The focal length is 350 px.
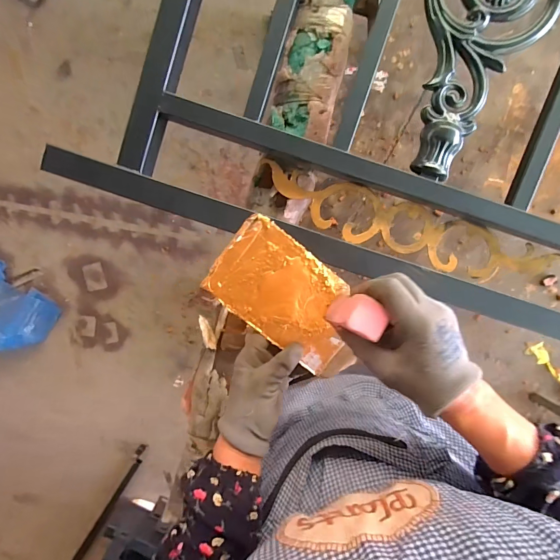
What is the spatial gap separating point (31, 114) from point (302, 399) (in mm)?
1484

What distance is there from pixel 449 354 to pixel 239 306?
0.221 m

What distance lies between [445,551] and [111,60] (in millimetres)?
1693

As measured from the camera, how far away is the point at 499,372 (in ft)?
4.527

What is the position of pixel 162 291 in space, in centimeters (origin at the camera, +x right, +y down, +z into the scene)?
(-45.9, 4.4, 136.1)

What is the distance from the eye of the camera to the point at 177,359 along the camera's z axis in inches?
56.50

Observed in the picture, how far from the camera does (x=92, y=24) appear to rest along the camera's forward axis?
1388mm

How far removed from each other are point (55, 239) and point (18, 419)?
828mm

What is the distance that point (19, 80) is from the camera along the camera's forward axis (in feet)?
4.227

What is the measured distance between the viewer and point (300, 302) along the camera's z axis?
40.4cm

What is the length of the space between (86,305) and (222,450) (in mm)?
1218

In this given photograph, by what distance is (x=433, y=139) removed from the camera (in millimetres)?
498

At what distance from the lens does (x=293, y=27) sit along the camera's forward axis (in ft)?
1.735

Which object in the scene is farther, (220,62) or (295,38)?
(220,62)

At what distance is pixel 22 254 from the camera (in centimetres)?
137.6

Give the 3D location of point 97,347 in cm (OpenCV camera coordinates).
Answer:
(-72.7, 26.8, 138.7)

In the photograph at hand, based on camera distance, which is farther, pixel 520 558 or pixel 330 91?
pixel 330 91

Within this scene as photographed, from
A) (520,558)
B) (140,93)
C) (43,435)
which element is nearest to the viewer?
(520,558)

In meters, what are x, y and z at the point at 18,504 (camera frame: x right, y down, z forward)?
(-1.206, 1.035, 1.602)

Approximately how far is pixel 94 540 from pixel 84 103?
1.779 m

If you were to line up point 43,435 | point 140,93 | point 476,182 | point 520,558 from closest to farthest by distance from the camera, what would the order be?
1. point 520,558
2. point 140,93
3. point 476,182
4. point 43,435

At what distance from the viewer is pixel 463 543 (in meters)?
0.212
